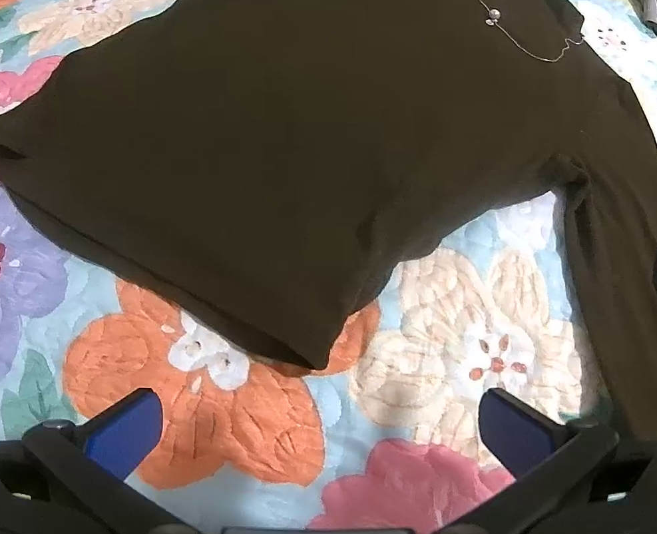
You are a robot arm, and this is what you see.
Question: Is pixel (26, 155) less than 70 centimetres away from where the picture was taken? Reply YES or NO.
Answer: YES

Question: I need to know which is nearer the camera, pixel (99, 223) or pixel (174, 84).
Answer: pixel (99, 223)

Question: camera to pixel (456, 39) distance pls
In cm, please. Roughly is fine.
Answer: 43

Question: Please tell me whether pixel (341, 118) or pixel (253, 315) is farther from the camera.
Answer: pixel (341, 118)

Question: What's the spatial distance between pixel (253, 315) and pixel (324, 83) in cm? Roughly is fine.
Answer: 20

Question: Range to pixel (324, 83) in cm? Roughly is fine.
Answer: 38

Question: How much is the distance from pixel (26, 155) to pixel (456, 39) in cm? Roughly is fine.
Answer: 39

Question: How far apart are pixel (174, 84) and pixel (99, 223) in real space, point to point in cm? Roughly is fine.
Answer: 14

